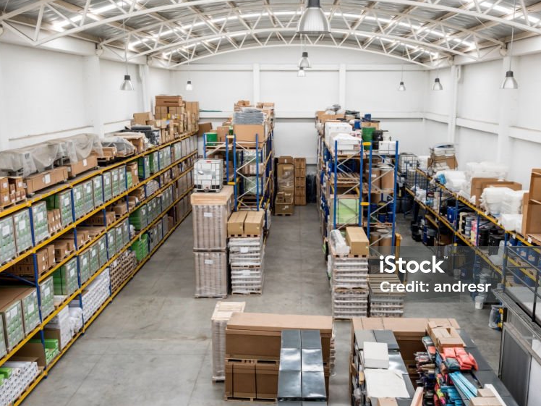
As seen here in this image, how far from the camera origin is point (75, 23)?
12.6 meters

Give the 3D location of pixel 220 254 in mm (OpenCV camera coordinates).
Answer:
(-1189, 1221, 11659)

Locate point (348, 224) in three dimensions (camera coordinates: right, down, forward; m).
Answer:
(2.02, 0.56, 12.37)

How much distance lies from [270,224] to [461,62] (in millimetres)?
9715

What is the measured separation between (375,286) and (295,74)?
51.5 feet

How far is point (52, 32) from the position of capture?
12490mm

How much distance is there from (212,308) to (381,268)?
4.25m

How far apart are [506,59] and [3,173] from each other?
13.6 metres

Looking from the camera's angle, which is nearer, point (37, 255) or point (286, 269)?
point (37, 255)

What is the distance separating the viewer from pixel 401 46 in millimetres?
22501

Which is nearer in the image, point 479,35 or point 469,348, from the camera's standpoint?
point 469,348

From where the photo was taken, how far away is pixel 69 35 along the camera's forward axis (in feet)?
44.5

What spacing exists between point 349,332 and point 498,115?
9.79 m

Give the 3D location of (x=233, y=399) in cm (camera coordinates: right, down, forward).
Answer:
(-59, 319, 801)

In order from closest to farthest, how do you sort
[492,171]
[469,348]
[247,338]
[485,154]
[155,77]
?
1. [469,348]
2. [247,338]
3. [492,171]
4. [485,154]
5. [155,77]

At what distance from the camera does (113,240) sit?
39.4ft

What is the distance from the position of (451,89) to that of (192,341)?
616 inches

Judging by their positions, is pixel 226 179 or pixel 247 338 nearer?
pixel 247 338

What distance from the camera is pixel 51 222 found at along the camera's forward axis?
29.4ft

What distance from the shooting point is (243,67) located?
2393 cm

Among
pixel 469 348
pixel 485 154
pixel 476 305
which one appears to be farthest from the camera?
pixel 485 154

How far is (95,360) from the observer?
30.3ft

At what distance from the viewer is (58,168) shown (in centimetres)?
936
